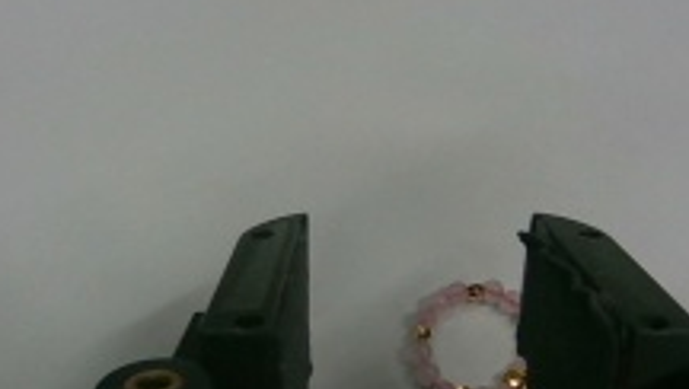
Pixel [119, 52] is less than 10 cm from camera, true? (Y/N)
N.
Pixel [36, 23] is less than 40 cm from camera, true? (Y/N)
Y.
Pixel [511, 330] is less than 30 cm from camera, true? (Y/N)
Y.
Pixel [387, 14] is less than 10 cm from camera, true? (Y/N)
N.
